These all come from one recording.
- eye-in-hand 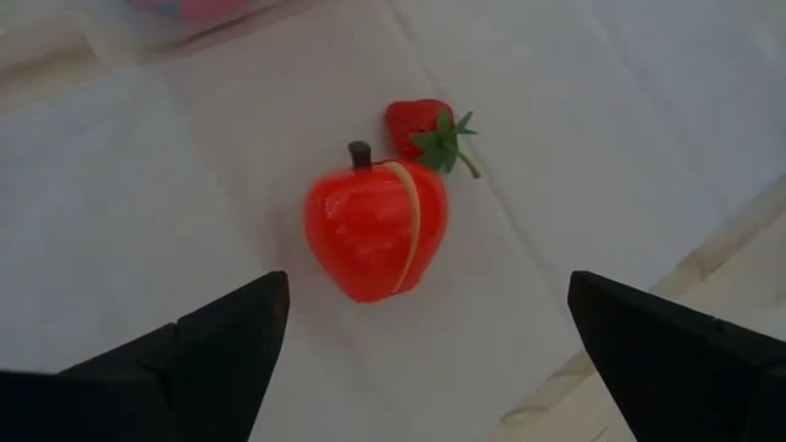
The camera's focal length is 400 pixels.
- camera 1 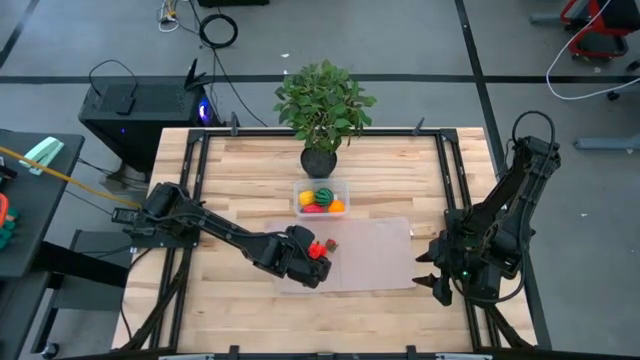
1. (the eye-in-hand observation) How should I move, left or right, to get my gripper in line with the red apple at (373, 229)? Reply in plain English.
Left, as far as I can tell.
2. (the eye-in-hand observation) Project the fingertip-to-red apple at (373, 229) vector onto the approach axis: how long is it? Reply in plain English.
1.7 inches ahead.
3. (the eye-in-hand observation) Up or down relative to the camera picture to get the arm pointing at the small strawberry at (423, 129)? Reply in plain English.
Should be up.
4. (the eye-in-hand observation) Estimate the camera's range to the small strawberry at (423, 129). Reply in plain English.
7.1 inches.
